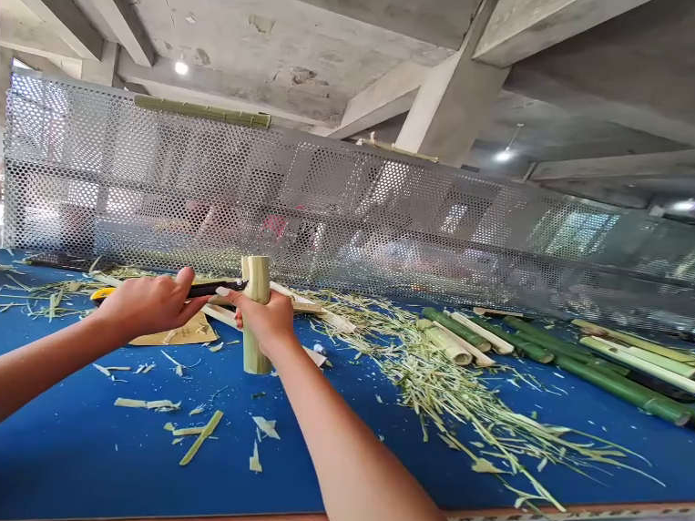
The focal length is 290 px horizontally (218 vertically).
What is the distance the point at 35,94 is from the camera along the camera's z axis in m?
0.412

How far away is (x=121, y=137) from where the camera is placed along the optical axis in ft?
1.664

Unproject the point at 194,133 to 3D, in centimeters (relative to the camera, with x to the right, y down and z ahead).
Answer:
(-33.1, -37.7, 56.7)

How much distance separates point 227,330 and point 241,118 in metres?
0.586

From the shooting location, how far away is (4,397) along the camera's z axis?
154 mm

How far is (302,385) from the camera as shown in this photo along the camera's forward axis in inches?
11.19

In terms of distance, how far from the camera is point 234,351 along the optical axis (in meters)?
0.405

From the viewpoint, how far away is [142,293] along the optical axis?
0.843ft

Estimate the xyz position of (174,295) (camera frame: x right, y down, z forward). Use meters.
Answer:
(-0.181, 0.051, 0.275)

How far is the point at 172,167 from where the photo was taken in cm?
58.0

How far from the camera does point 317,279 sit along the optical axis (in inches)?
37.49

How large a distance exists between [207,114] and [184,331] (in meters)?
0.582

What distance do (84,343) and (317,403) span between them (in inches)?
8.71

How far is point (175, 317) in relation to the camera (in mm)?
278

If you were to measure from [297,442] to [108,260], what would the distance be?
642 millimetres

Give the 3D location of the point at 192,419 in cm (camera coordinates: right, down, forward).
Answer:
(-15.0, 21.1, 26.3)
